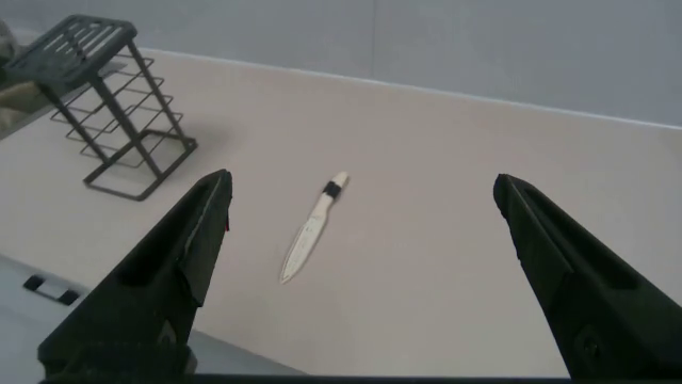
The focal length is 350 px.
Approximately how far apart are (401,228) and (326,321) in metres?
0.162

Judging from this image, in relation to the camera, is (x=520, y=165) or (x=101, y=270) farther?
(x=520, y=165)

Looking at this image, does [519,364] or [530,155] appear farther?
[530,155]

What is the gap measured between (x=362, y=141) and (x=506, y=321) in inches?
14.09

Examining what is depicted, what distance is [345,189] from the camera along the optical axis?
0.537 meters

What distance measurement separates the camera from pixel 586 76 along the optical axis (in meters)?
0.583

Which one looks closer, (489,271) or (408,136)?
(489,271)

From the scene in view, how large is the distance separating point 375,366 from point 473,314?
12.7 centimetres

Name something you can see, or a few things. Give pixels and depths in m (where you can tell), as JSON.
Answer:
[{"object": "rack", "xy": [104, 107]}, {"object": "knife", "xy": [314, 226], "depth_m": 0.486}]

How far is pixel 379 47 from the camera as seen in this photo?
2.272ft

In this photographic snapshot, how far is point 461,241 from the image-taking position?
18.22 inches

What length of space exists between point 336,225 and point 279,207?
0.298 feet

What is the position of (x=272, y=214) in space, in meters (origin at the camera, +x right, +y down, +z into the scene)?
(-0.098, 0.034, 0.507)

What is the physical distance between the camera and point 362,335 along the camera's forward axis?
1.262 ft

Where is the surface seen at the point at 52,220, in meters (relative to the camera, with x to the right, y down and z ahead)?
(-0.432, 0.044, 0.521)

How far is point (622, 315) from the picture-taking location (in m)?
0.071

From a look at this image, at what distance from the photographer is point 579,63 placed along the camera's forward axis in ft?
1.885

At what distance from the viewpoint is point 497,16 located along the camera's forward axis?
0.574 meters
